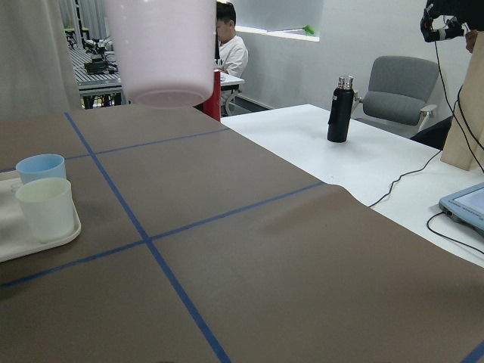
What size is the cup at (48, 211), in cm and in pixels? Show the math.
Physical size ≈ 9.8 cm
Endpoints: (40, 179), (55, 239)
Size in pixels = √((55 − 40)² + (239 − 179)²) = 62 px
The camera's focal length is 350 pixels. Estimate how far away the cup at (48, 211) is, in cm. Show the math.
Distance = focal length × physical size / size in pixels = 350 × 9.8 / 62 = 55.3 cm
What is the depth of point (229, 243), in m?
0.57
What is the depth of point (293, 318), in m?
0.44
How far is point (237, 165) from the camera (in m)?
0.83
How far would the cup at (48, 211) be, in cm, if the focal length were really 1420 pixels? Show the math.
Distance = focal length × physical size / size in pixels = 1420 × 9.8 / 62 = 224.5 cm
